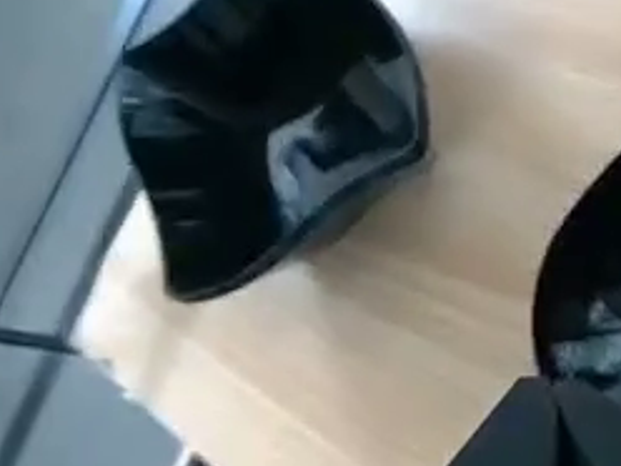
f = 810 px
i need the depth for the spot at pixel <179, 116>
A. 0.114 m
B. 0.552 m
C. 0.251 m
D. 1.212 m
C. 0.251 m
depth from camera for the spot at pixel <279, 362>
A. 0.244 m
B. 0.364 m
A. 0.244 m
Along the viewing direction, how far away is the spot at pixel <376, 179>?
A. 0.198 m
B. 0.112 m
A. 0.198 m
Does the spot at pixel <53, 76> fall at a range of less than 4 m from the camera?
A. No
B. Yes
B. Yes
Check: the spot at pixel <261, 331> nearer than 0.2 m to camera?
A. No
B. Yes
A. No
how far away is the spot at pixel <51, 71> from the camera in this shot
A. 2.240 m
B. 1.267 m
A. 2.240 m
